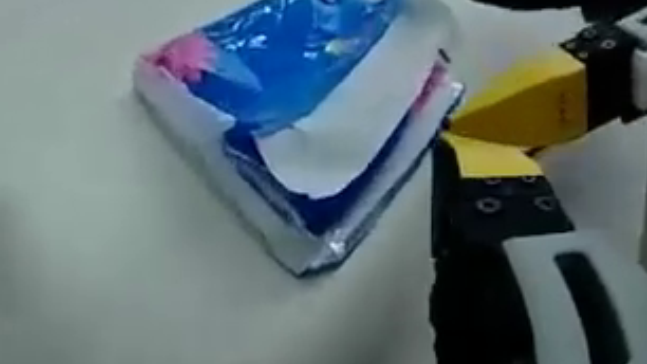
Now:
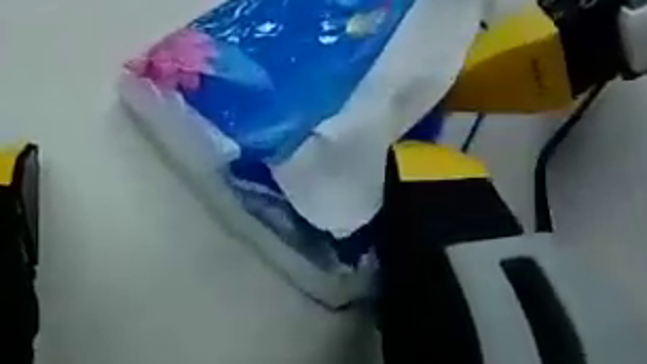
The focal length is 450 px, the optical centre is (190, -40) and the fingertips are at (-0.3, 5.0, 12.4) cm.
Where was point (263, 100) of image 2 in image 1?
[251, 96]
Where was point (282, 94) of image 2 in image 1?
[267, 93]
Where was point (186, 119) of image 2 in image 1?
[190, 105]
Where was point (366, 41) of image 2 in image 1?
[341, 59]
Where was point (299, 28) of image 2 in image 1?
[286, 44]
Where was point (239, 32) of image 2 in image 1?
[237, 42]
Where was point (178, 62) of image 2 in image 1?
[185, 59]
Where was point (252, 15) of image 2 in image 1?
[248, 30]
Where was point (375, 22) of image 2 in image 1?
[351, 45]
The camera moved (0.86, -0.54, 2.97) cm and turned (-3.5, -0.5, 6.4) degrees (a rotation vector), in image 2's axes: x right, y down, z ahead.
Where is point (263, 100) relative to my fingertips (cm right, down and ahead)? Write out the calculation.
In image 1: (251, 96)
Lens distortion: small
Corrected for the turn = (251, 96) rotated by (3.5, 0.5, -6.4) degrees = (267, 59)
Shift in y = 59 - 100 = -41 px
Pixels from centre = 59 - (-40) = 99 px
Depth = (focal length * move down - pixels from centre * move ahead) / shift = (450 * (-0.54) - 99 * 2.97) / (-41) = (-243 - 294.03) / (-41) = -537.03 / (-41) = 13.1 cm
Right of the camera: about 2.2 cm
Down from the camera: about 4.3 cm
Offset = (right, down, depth) - fingertips = (2.2, 4.3, 13.1) - (-0.3, 5.0, 12.4) = (2.5, -0.7, 0.7) cm
Would the fingertips close on that exact spot? maybe
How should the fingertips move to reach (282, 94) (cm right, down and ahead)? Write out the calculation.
In image 1: (267, 93)
Lens distortion: small
Corrected for the turn = (267, 93) rotated by (3.5, 0.5, -6.4) degrees = (282, 54)
Shift in y = 54 - 94 = -40 px
Pixels from centre = 54 - (-40) = 94 px
Depth = (focal length * move down - pixels from centre * move ahead) / shift = (450 * (-0.54) - 94 * 2.97) / (-40) = (-243 - 279.18) / (-40) = -522.18 / (-40) = 13.1 cm
Right of the camera: about 2.8 cm
Down from the camera: about 4.1 cm
Offset = (right, down, depth) - fingertips = (2.8, 4.1, 13.1) - (-0.3, 5.0, 12.4) = (3.1, -0.9, 0.7) cm
Would the fingertips close on that exact spot? maybe
